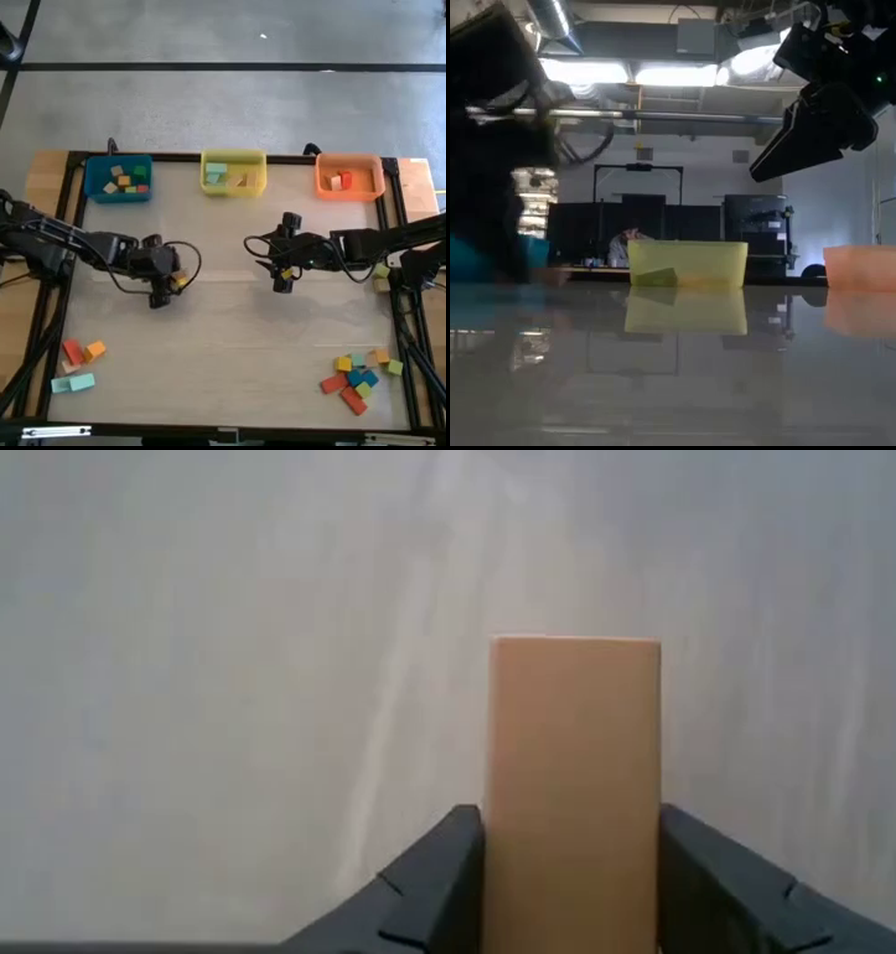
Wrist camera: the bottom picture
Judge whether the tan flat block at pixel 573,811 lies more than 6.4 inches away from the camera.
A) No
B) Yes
A)
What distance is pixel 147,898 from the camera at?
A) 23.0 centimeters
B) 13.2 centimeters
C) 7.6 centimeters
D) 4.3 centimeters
B)
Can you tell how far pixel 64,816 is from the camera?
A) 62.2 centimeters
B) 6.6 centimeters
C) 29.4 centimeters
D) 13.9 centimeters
D)
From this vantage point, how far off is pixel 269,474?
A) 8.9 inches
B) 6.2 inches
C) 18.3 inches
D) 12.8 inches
B)
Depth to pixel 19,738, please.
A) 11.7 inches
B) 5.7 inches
B)
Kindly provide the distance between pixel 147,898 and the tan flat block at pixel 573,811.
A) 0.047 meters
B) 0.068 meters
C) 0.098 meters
C)
